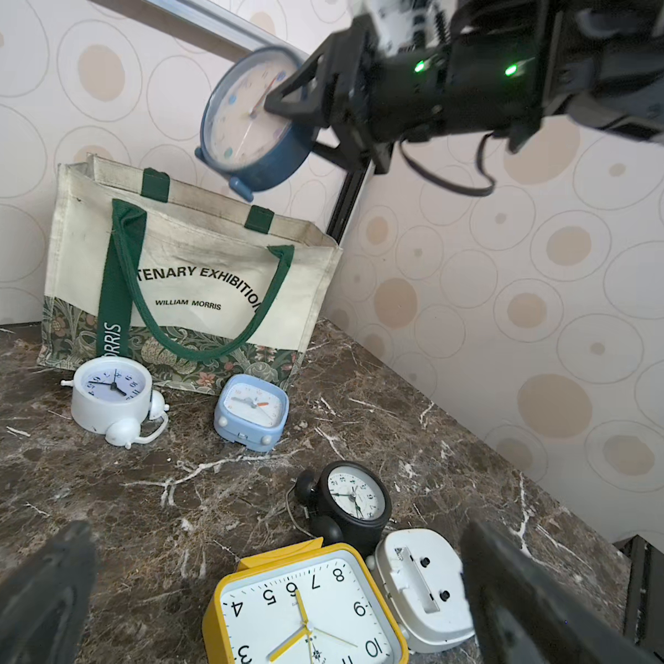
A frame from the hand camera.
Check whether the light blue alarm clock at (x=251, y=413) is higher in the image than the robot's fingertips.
Yes.

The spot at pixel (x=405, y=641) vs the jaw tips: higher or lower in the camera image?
The spot at pixel (x=405, y=641) is lower in the camera image.

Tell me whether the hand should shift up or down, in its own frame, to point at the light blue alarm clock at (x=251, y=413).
It's down in the gripper's frame.

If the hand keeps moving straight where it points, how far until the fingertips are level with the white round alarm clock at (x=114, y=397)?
Something like 0.294 m.

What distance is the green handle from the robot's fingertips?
0.357 m from the fingertips.

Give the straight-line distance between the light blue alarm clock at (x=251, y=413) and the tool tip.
About 0.391 m straight-line.

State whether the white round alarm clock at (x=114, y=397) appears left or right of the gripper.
From what I can see, left.

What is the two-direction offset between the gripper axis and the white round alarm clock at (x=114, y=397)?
It's 0.192 m left and 0.173 m down.

